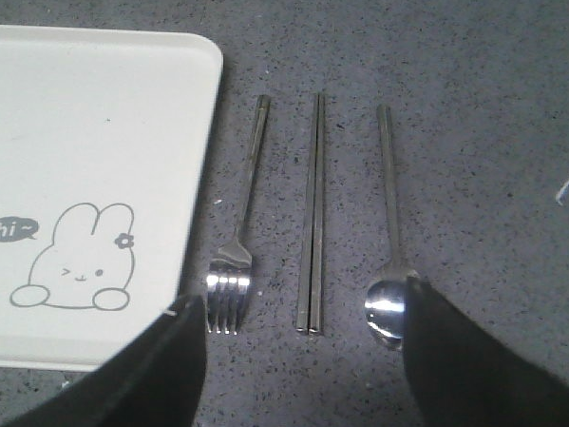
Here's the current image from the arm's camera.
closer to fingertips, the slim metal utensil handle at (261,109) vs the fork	fork
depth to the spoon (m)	0.271
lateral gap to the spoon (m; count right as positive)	+0.046
